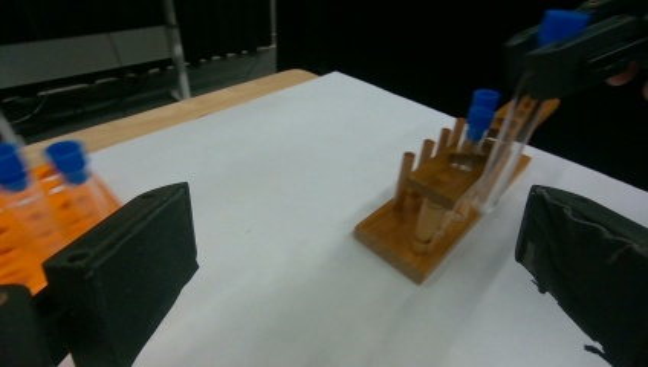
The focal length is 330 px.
the depth at the wooden rack at (442, 202)? (in cm) Answer in JSON.
=> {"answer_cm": 20.7}
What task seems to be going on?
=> Moving tubes to or from a rack
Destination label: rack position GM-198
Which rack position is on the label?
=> The label gives rack position GM-198.
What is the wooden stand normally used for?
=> Holding test tubes upright
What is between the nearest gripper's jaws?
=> Nothing, they're open and empty
